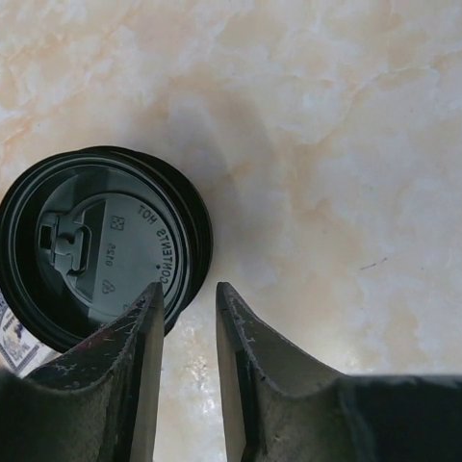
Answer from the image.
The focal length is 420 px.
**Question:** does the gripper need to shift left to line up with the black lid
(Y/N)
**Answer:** Y

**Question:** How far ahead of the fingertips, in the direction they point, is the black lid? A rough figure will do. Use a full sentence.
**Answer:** Measured along the approach axis, the fingertips are short of the black lid by 4 centimeters.

